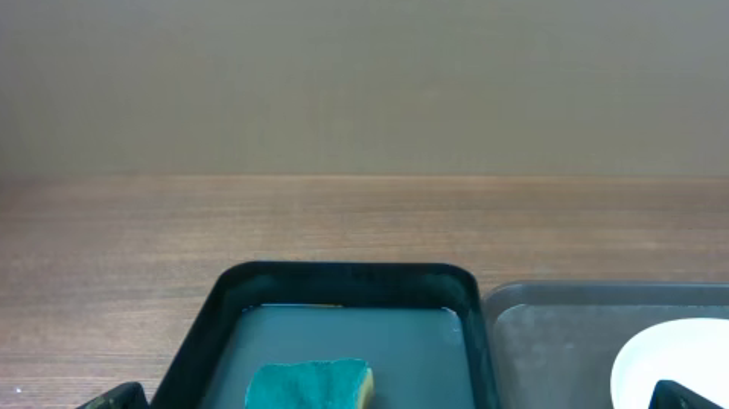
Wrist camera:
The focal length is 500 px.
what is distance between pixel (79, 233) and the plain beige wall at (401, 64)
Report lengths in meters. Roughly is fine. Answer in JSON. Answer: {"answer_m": 0.38}
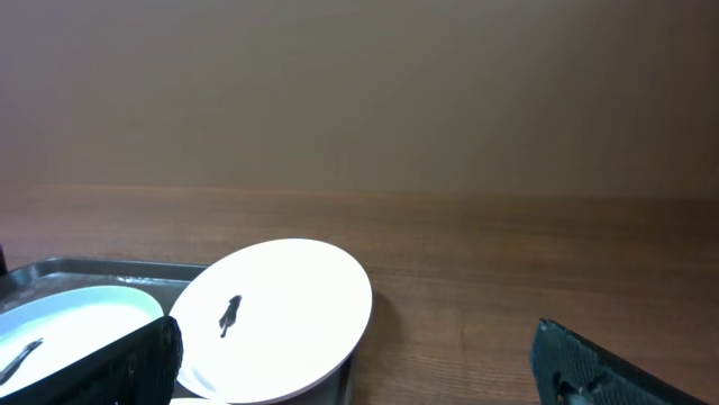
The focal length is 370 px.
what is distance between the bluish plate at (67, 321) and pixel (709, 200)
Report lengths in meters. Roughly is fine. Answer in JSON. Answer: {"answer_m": 0.86}
